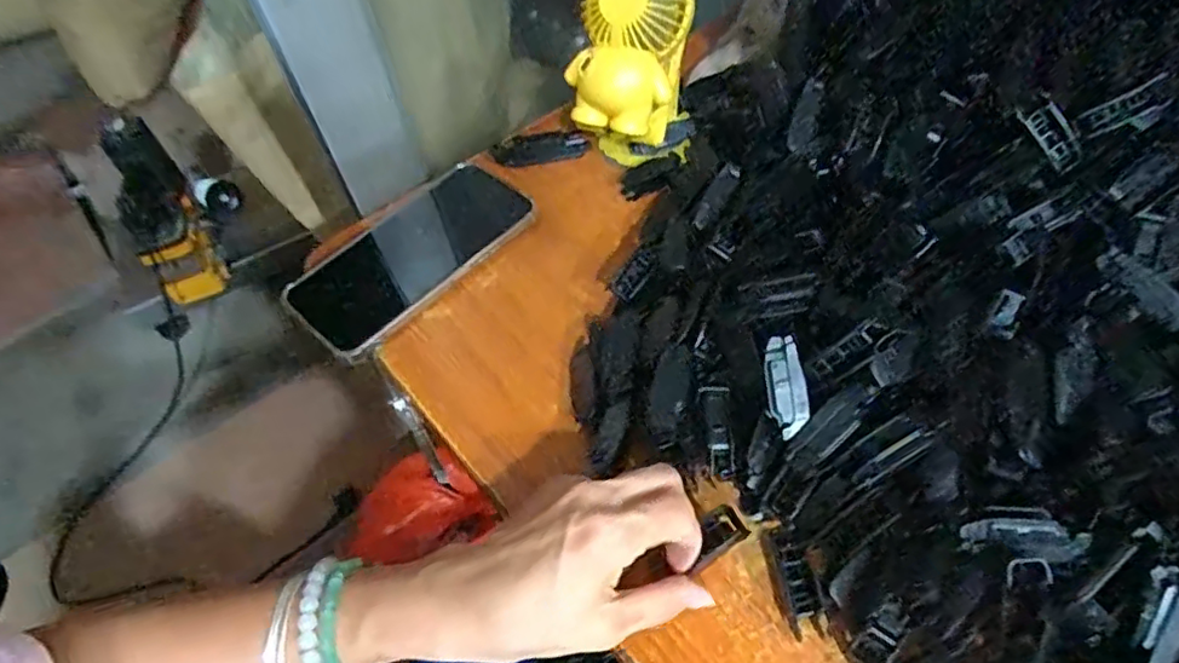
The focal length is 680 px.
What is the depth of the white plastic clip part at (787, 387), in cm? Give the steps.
Endpoints: (778, 335), (792, 437)
True size ≈ 4.9 cm
Apparent size = √((792 - 778)² + (437 - 335)²) = 103 px
Depth = focal length × true size / apparent size = 680 × 4.9 / 103 = 32.3 cm
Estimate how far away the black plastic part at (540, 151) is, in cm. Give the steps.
Endpoints: (490, 154), (590, 142)
True size ≈ 7.6 cm
Apparent size = √((590 - 490)² + (154 - 142)²) = 101 px
Depth = focal length × true size / apparent size = 680 × 7.6 / 101 = 51.2 cm
